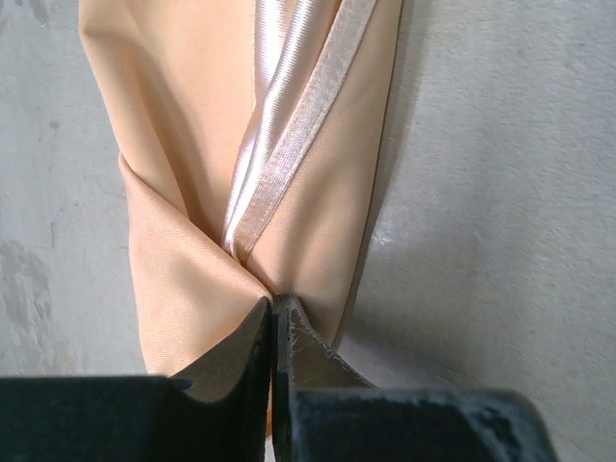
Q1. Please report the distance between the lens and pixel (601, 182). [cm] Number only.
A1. 9.8

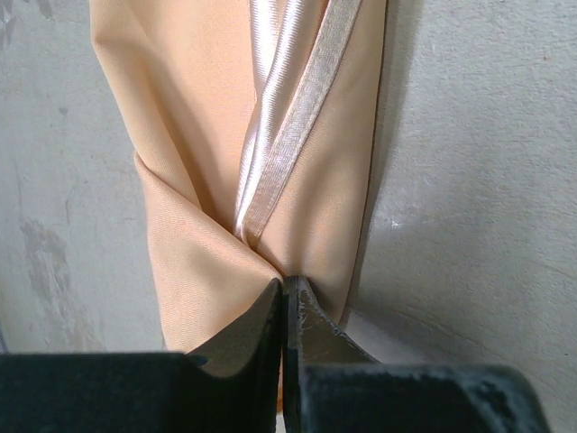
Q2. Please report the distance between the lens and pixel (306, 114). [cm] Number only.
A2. 11.9

